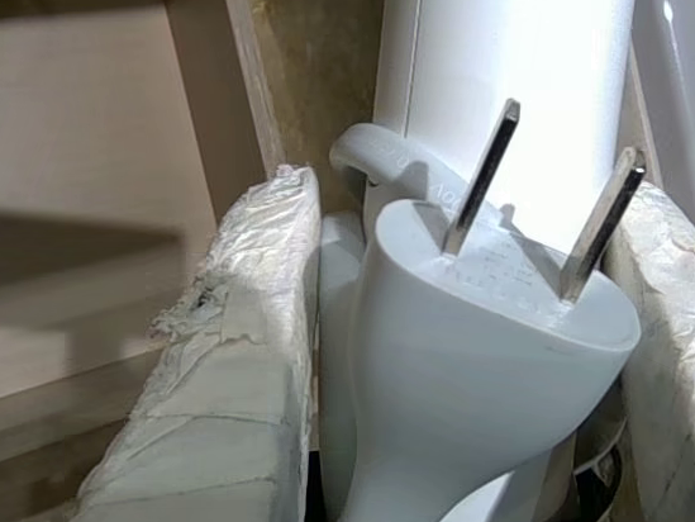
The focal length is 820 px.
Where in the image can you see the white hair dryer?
(515,14)

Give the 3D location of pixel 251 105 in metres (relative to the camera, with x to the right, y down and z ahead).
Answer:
(-0.070, -0.116, 0.606)

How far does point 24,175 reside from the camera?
0.602 m

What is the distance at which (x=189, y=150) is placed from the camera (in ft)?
2.171

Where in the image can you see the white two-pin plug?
(465,345)

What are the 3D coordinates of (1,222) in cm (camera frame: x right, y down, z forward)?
(-24.7, -2.8, 59.4)

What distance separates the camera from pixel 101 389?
0.613m

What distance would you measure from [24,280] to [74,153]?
0.101 meters

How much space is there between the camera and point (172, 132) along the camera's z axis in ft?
2.147

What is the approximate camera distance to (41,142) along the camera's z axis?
1.996 feet

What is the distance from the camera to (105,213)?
629mm

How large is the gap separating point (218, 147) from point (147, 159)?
0.056m

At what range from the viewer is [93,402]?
59.2 cm

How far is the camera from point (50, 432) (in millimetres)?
534
